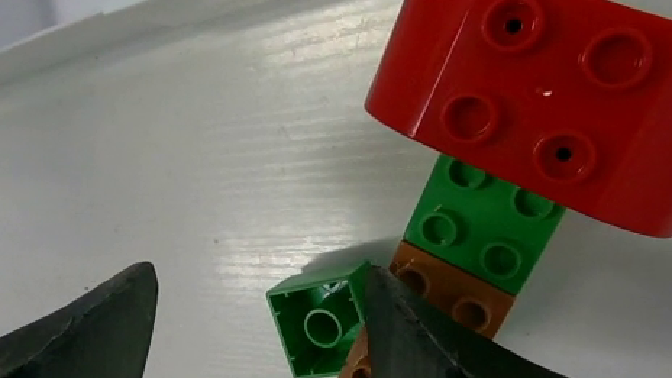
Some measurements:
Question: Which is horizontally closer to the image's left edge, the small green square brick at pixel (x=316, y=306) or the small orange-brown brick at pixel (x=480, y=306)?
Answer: the small green square brick

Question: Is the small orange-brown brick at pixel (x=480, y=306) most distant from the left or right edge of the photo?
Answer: left

